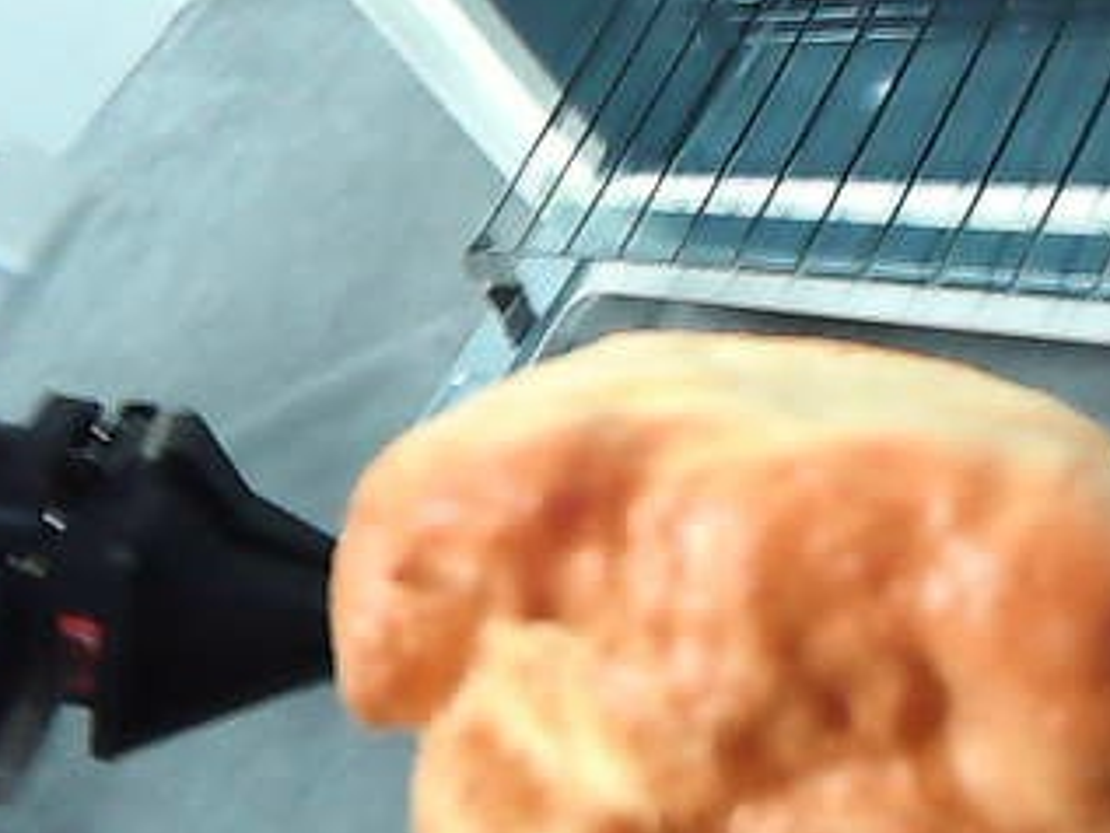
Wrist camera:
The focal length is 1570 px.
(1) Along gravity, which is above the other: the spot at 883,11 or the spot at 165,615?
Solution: spot at 165,615
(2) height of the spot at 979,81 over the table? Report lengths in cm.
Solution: 3
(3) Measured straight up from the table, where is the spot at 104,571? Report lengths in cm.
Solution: 15
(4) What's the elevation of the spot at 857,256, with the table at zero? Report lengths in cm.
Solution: 4
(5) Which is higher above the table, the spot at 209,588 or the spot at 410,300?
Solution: spot at 209,588
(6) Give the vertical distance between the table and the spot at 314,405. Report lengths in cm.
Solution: 0
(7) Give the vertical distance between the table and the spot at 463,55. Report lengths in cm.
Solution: 11
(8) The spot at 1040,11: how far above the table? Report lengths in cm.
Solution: 3
